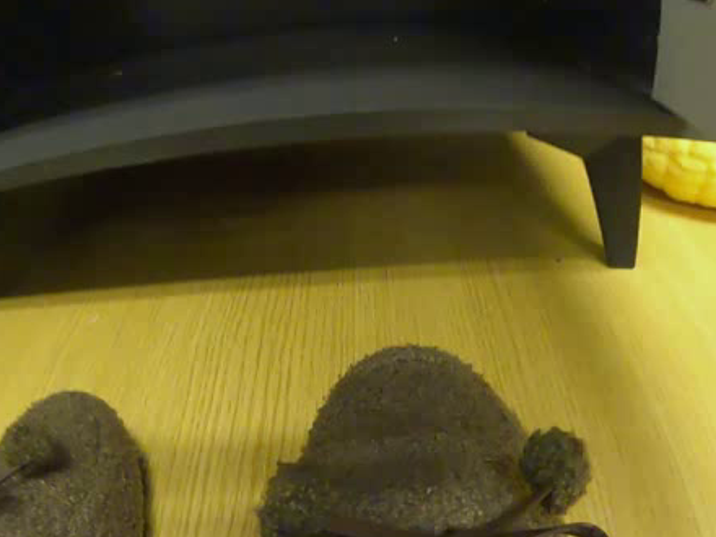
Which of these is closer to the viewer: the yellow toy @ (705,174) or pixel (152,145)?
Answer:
Going with pixel (152,145).
